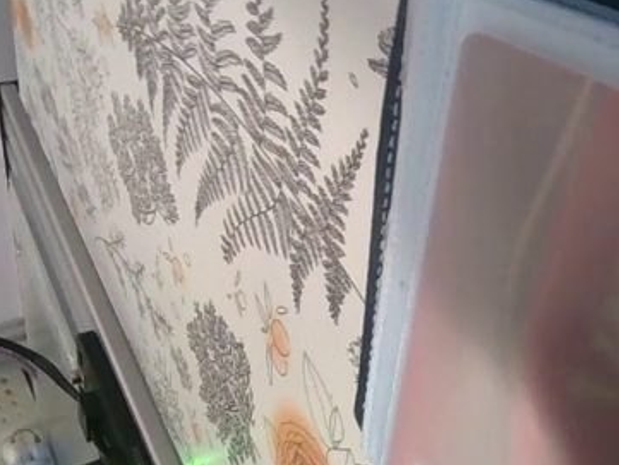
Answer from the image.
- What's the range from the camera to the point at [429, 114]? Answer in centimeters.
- Estimated at 10.2 centimeters.
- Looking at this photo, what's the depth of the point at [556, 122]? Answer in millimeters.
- Estimated at 83 millimeters.
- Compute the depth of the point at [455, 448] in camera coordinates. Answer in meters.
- Roughly 0.114 meters from the viewpoint.
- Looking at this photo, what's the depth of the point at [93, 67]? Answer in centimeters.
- 31.5 centimeters.
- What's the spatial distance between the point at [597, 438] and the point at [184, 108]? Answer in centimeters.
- Somewhere around 17.3 centimeters.
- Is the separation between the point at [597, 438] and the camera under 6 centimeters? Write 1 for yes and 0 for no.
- 0
